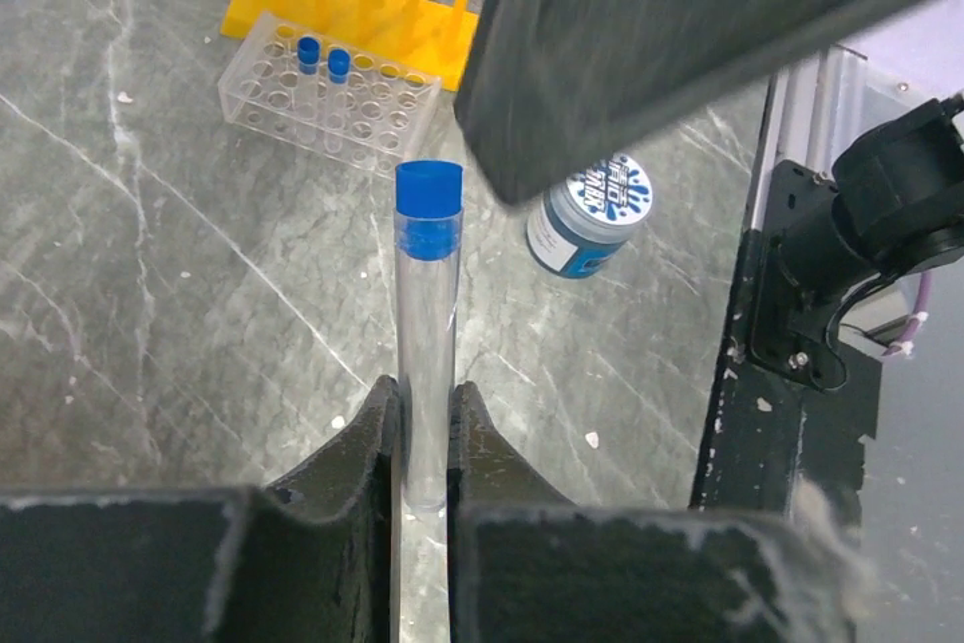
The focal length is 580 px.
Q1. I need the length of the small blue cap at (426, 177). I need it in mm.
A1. about 18 mm

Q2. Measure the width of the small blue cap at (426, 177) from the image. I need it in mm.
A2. about 11 mm

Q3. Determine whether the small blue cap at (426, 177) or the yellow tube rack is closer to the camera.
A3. the small blue cap

